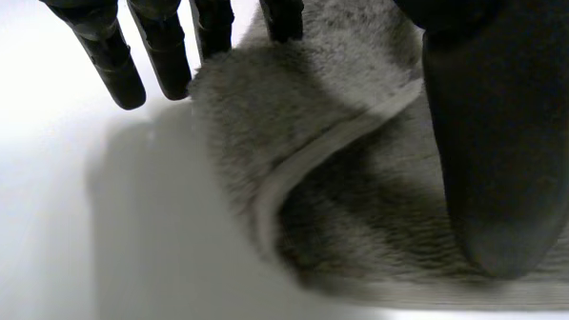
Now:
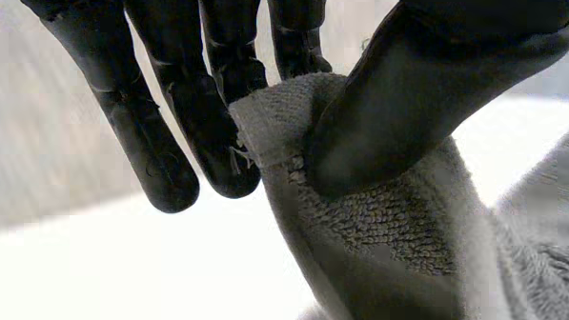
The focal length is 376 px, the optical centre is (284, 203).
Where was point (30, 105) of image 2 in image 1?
out of view
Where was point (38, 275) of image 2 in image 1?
out of view
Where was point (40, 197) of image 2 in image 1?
out of view
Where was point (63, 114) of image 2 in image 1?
out of view
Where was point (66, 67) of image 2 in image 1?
out of view
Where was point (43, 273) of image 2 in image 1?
out of view
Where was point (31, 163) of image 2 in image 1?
out of view
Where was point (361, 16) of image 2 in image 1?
out of view
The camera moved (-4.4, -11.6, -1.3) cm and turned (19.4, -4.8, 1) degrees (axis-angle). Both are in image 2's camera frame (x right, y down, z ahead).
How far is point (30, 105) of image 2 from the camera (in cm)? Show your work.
Same point in image 1: out of view, so can't triangulate
Estimated depth: about 53.6 cm
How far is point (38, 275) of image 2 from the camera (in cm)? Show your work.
Same point in image 1: out of view, so can't triangulate
Estimated depth: about 44.8 cm
